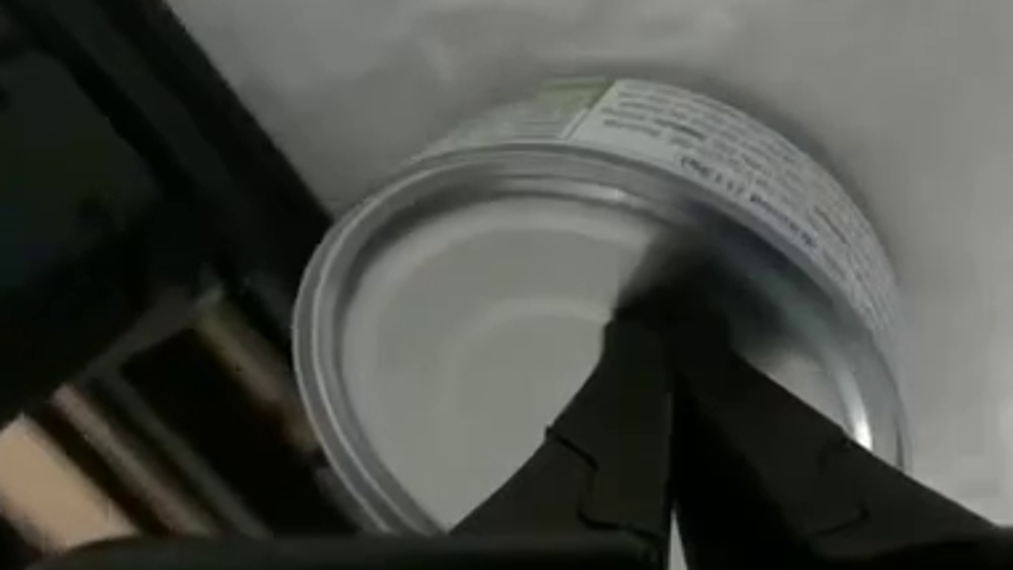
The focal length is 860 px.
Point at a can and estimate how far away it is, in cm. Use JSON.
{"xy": [608, 173], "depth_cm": 9.8}
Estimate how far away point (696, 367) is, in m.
0.090
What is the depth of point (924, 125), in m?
0.110
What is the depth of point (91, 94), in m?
0.139
